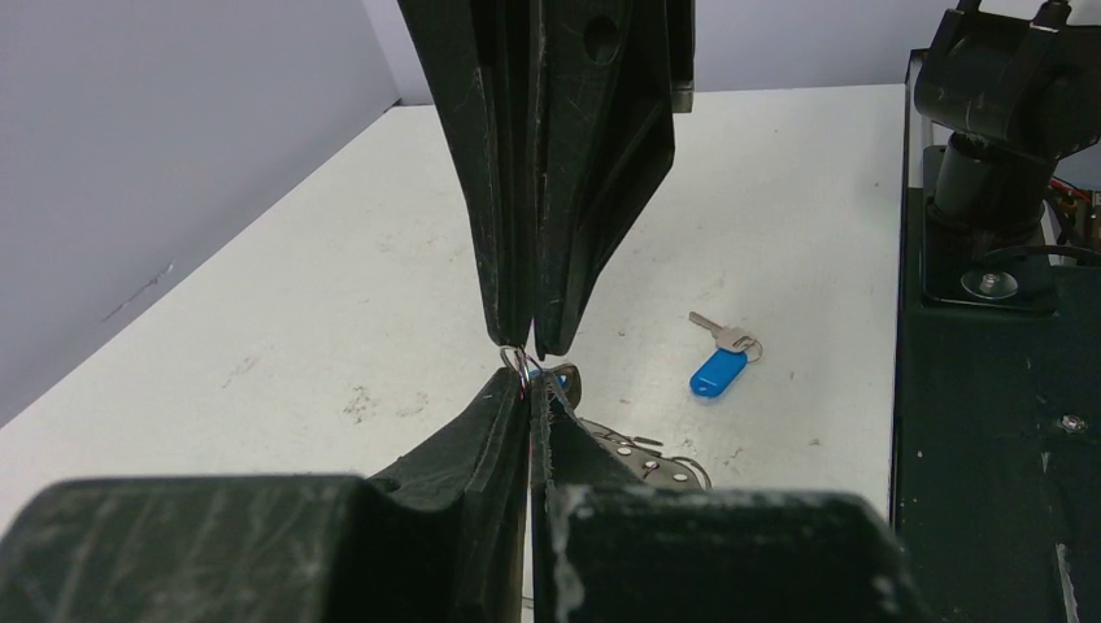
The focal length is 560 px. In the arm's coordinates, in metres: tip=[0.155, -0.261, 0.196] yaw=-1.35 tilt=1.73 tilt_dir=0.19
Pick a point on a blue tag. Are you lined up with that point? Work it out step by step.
Blue tag: at (723, 366)
Where the gripper would land if lowered vertically: below the image
Error right in the image ≈ 0.082 m
Error up in the image ≈ 0.157 m
Image right, in the arm's axes = (cos(yaw), sin(yaw)) = (cos(-1.35), sin(-1.35)) = (0.219, -0.976)
Image up, in the arm's axes = (-sin(yaw), cos(yaw)) = (0.976, 0.219)
Move = error right × image right + error up × image up = 0.082 × (0.219, -0.976) + 0.157 × (0.976, 0.219) = (0.171, -0.046) m
Goal = tip + move = (0.155, -0.261) + (0.171, -0.046) = (0.326, -0.307) m
Length of the move = √(0.171² + (-0.046)²) = 0.177 m
Lined up (within 0.02 m)? 0.177 ≥ 0.02, so no
